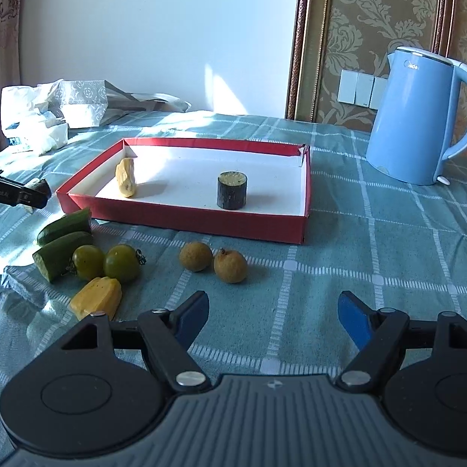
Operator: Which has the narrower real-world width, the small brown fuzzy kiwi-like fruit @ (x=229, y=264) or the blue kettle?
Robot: the small brown fuzzy kiwi-like fruit
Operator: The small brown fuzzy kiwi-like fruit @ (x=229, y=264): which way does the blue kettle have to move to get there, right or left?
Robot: left
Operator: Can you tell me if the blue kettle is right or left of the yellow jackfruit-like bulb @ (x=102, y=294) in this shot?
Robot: right
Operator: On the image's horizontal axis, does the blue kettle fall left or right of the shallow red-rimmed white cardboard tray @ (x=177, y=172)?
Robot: right
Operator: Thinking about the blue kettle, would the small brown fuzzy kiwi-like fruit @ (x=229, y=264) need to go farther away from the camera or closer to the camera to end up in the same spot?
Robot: farther
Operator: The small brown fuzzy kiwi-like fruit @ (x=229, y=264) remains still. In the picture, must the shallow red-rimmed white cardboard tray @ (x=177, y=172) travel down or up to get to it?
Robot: down
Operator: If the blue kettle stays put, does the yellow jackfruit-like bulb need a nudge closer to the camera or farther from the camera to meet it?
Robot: farther
